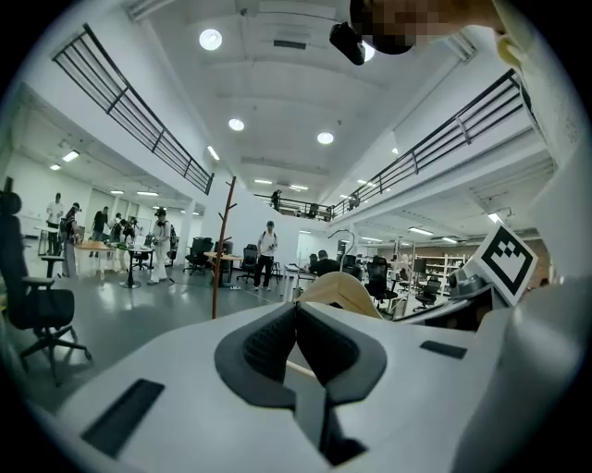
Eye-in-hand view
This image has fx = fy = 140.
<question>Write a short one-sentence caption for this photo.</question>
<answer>A fisheye view past a gripper's jaws shows people at work in a bright, open room with an upper gallery.</answer>
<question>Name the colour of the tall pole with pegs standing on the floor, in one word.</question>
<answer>Brown</answer>
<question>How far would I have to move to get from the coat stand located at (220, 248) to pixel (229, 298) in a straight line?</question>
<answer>Around 6.9 feet, point to point.</answer>
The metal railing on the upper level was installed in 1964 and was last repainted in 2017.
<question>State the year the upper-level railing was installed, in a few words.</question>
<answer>In 1964</answer>
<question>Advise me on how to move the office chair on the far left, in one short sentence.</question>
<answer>Hold it by the backrest or armrests and roll it slowly on its casters.</answer>
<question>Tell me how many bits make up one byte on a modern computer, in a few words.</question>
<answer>Eight bits</answer>
